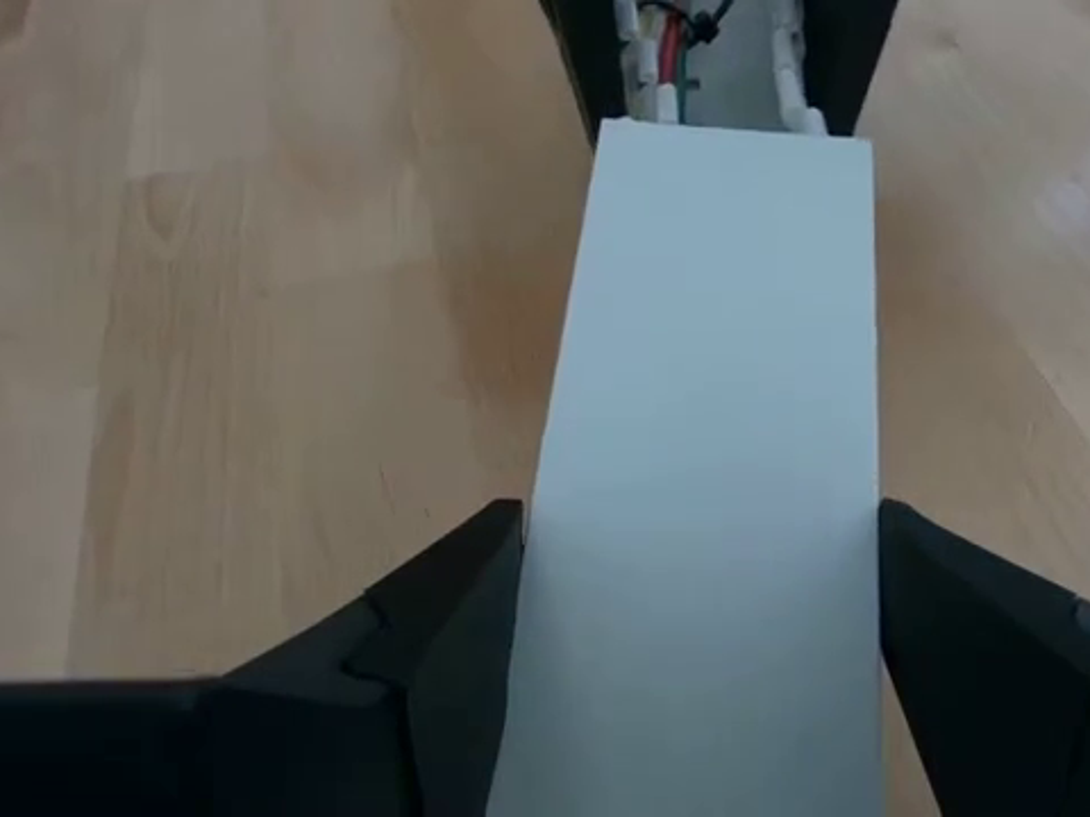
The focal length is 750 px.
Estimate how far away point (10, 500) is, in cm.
16.2
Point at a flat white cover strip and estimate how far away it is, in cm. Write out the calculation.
Pixel: (716, 409)
Edges: (539, 468), (877, 468)
Span in the image = 877 - 539 = 338 px
Real span ≈ 4.8 cm
Distance from the camera = focal length · real span / span in the image = 750 · 4.8 / 338 = 10.7 cm
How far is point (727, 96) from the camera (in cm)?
16.0
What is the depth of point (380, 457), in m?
0.164
